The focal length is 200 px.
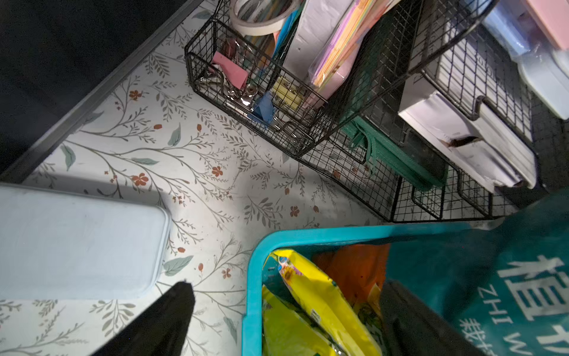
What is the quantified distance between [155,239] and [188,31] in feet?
0.94

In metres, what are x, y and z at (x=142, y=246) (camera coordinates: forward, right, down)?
(0.208, -0.149, 0.068)

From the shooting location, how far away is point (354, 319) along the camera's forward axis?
0.15 meters

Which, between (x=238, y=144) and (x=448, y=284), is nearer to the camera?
(x=448, y=284)

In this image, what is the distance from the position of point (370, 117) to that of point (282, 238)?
0.466 ft

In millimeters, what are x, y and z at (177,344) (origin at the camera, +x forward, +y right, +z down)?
(84, -45, 66)

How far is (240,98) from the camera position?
299mm

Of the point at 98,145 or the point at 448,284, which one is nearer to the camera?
the point at 448,284

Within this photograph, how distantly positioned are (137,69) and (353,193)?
14.31 inches

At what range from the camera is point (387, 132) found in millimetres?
205

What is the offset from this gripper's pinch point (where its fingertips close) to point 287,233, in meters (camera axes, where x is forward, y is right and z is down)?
(0.095, 0.003, -0.001)

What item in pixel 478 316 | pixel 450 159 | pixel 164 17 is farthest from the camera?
pixel 164 17

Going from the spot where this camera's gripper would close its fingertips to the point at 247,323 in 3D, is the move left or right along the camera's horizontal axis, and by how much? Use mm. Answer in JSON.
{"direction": "left", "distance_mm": 30}

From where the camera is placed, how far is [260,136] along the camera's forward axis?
315 mm

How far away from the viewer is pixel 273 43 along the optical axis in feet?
0.85

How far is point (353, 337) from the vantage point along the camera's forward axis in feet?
0.48

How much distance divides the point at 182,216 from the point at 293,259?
0.504ft

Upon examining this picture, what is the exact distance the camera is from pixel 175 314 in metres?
0.08

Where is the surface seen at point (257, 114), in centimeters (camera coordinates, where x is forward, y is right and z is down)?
(27.8, -3.7, -8.2)

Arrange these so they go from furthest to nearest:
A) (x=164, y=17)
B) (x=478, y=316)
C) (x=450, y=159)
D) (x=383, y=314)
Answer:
(x=164, y=17)
(x=450, y=159)
(x=478, y=316)
(x=383, y=314)

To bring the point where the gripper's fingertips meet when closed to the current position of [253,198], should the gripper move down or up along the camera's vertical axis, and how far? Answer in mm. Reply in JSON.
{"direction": "up", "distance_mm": 23}

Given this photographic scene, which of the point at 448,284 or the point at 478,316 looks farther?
the point at 448,284

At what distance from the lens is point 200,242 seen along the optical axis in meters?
0.26

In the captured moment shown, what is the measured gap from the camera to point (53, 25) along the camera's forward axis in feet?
0.67

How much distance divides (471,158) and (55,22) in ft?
1.53

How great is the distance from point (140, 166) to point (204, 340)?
0.21 m

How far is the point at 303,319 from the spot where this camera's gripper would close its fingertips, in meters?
0.13
